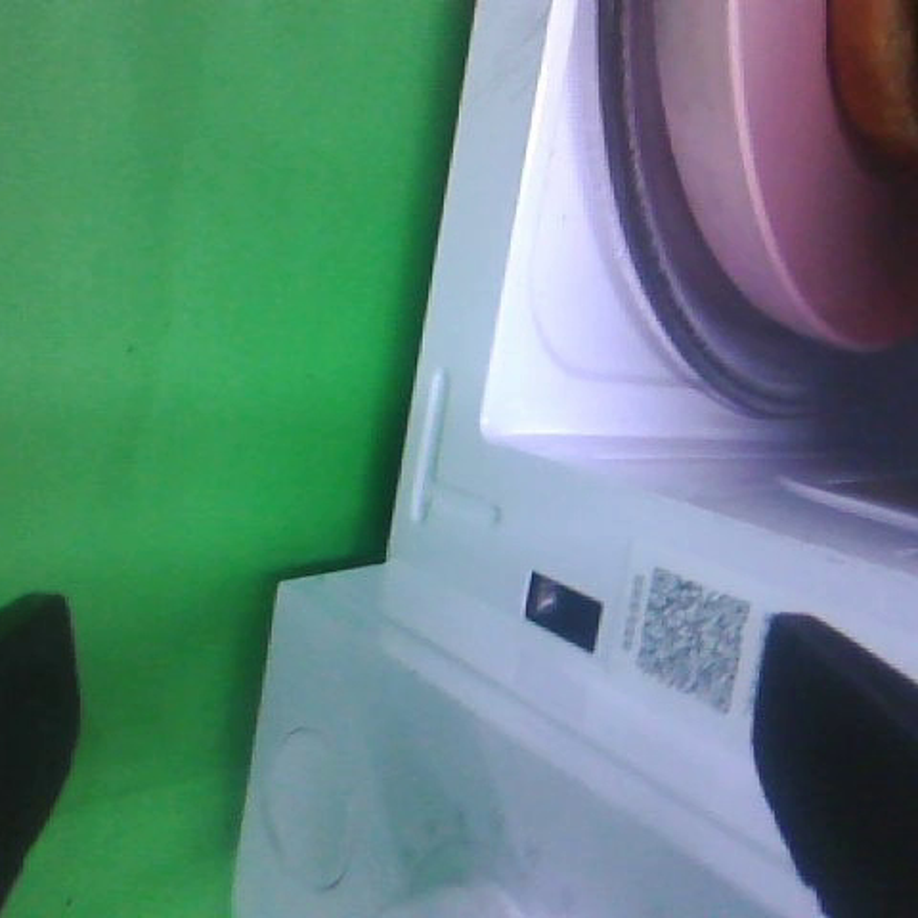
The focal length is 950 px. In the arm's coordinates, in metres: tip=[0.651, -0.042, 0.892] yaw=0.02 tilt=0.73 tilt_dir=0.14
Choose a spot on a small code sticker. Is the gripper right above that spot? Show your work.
Small code sticker: at (697, 639)
Going straight down, the gripper lands at: (30, 440)
Offset right in the image ~ 0.081 m
Offset up in the image ~ -0.030 m
Image right, in the arm's axes = (cos(yaw), sin(yaw)) = (cos(0.02), sin(0.02)) = (1.000, 0.020)
Image up, in the arm's axes = (-sin(yaw), cos(yaw)) = (-0.020, 1.000)
Move = offset right * image right + offset up * image up = 0.081 * (1.000, 0.020) + (-0.030) * (-0.020, 1.000) = (0.082, -0.028) m
Target = tip + move = (0.651, -0.042) + (0.082, -0.028) = (0.733, -0.070) m
Length of the move = sqrt(0.082**2 + (-0.028)**2) = 0.087 m
Lined up (within 0.02 m)? 0.087 >= 0.02, so no
